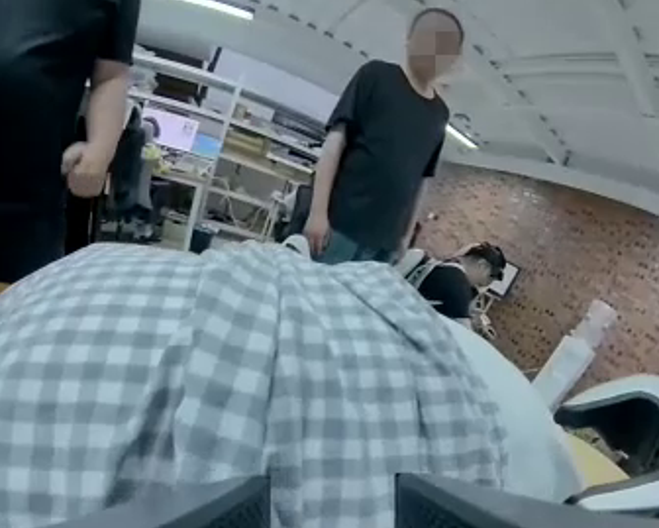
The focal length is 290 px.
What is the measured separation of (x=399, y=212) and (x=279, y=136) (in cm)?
292.7

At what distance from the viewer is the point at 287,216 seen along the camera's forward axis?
3177 millimetres

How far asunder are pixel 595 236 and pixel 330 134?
3.714 meters

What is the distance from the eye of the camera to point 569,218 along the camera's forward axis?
3.331m

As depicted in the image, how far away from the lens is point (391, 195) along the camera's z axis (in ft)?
3.599

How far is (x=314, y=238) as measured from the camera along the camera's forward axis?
1.036 meters

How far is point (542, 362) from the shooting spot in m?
2.884

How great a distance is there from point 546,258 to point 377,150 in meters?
3.558

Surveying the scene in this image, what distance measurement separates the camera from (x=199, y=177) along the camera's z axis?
256.7 centimetres

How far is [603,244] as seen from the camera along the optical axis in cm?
282.5

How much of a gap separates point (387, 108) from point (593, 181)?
3.900 m

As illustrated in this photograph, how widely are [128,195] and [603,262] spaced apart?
464.8 cm

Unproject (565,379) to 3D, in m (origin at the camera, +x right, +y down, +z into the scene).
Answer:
(2.316, 1.008, 2.255)

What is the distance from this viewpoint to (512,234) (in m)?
4.006

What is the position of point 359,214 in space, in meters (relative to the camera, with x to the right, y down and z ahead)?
(0.110, -0.181, 1.100)

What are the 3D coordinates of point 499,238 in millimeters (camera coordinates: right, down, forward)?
(2534, -468, 4183)

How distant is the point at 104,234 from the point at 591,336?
4491 millimetres

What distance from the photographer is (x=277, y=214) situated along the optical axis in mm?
3291
